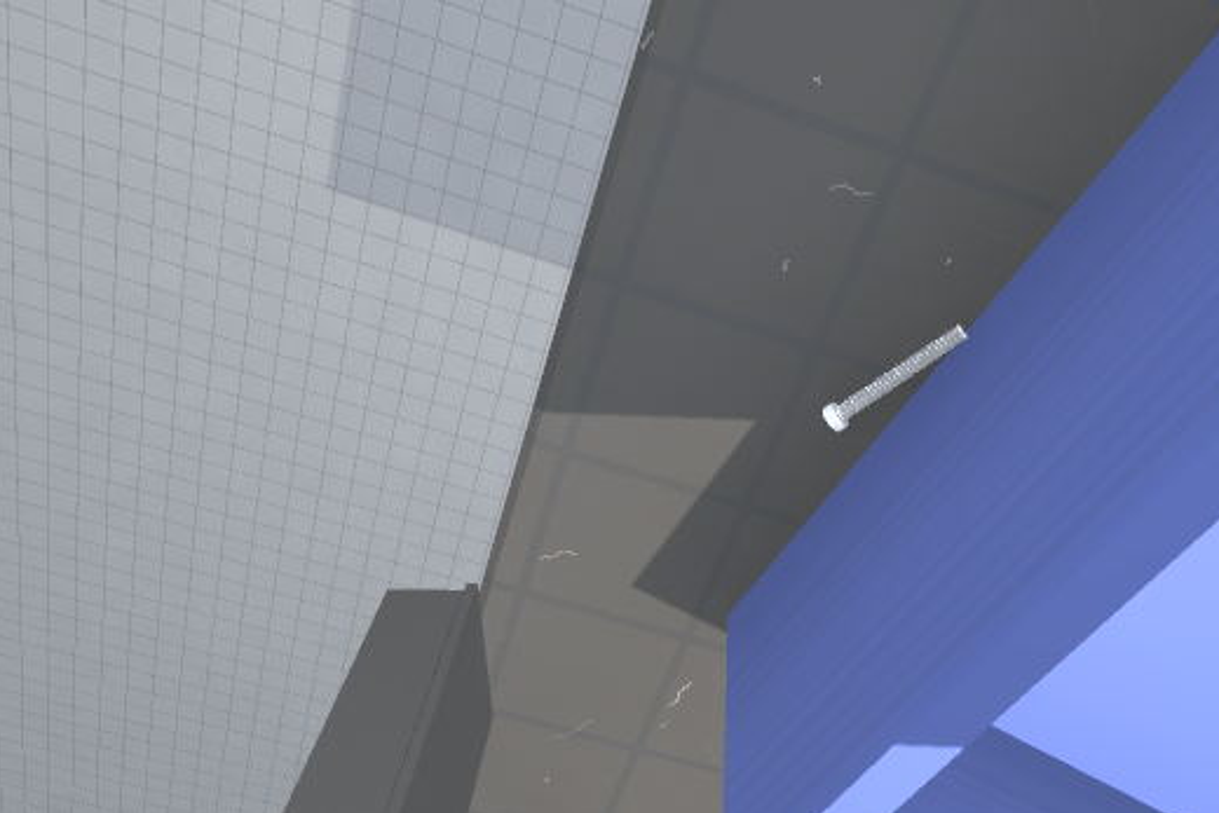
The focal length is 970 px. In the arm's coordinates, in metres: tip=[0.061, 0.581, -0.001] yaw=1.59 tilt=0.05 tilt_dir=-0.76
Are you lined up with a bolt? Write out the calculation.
Bolt: at (891, 378)
Going straight down, the gripper lands at: (890, 402)
Error right in the image ≈ -0.001 m
Error up in the image ≈ 0.006 m
Image right, in the arm's axes = (cos(yaw), sin(yaw)) = (cos(1.59), sin(1.59)) = (-0.019, 1.000)
Image up, in the arm's axes = (-sin(yaw), cos(yaw)) = (-1.000, -0.019)
Move = error right × image right + error up × image up = -0.001 × (-0.019, 1.000) + 0.006 × (-1.000, -0.019) = (-0.006, -0.001) m
Target = tip + move = (0.061, 0.581) + (-0.006, -0.001) = (0.055, 0.580) m
Distance to move = √((-0.006)² + (-0.001)²) = 0.006 m
Lined up (within 0.02 m)? 0.006 < 0.02, so yes
